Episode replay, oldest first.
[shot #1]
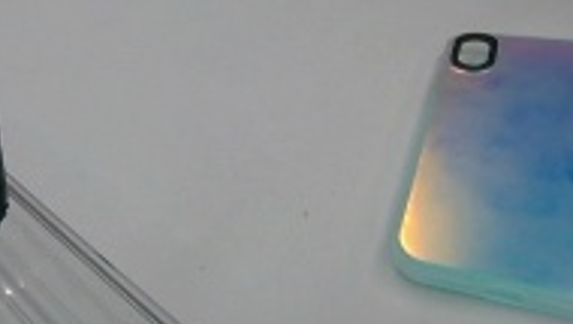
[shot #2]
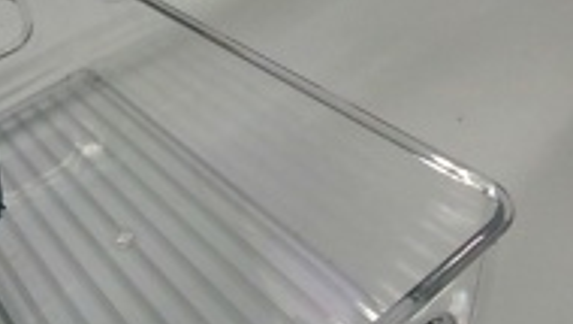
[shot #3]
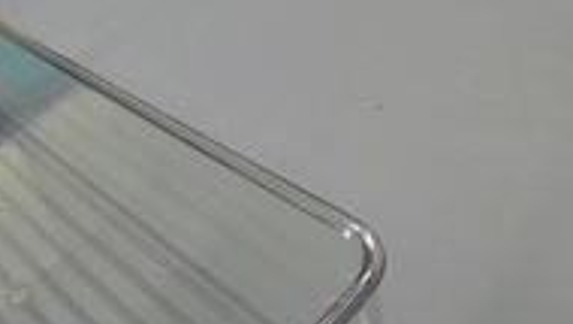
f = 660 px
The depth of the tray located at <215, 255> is 22 centimetres.
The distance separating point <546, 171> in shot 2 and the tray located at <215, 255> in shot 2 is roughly 13 centimetres.
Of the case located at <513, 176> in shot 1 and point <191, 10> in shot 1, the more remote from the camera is point <191, 10> in shot 1.
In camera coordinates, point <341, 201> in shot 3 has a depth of 22 centimetres.
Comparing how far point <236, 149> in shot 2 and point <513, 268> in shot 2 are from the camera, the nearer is point <513, 268> in shot 2.
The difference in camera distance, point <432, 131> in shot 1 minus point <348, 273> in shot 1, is 5 centimetres.
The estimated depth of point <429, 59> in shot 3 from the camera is 27 centimetres.
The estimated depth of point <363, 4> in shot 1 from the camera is 37 centimetres.
